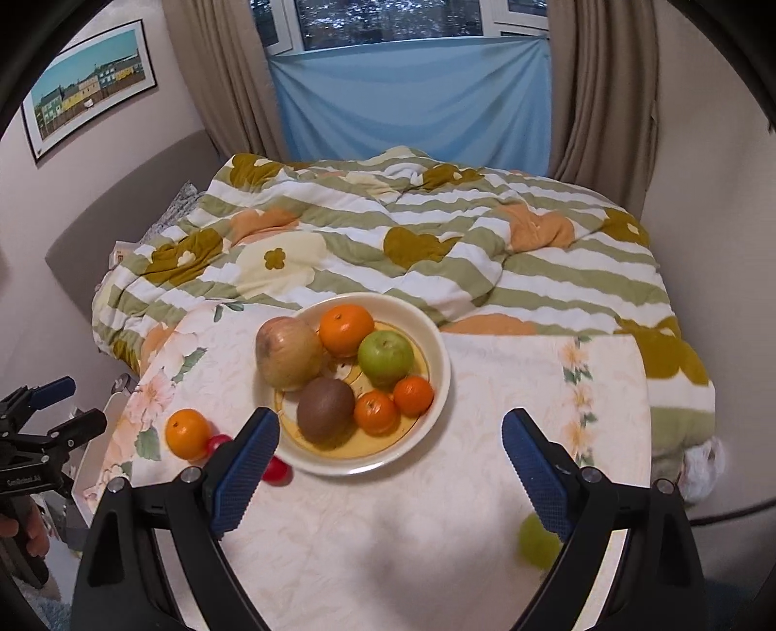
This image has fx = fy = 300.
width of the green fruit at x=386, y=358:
5.0 centimeters.
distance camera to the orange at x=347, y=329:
28.9 centimeters.
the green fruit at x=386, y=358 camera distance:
25.7 centimeters.
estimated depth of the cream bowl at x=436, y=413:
23.6 centimeters.
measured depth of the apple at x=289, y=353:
25.0 centimeters.
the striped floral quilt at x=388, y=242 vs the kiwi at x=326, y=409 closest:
The kiwi.
